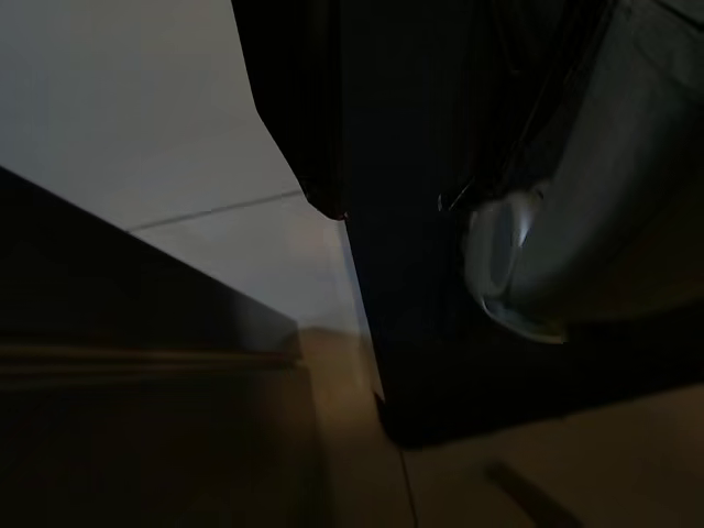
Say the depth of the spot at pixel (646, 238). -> It's about 148 millimeters away.
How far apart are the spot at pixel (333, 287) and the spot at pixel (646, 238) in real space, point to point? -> Approximately 466 millimeters.
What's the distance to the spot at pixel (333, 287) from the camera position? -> Depth: 596 millimeters.
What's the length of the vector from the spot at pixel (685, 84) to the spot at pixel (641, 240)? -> They're about 58 millimeters apart.
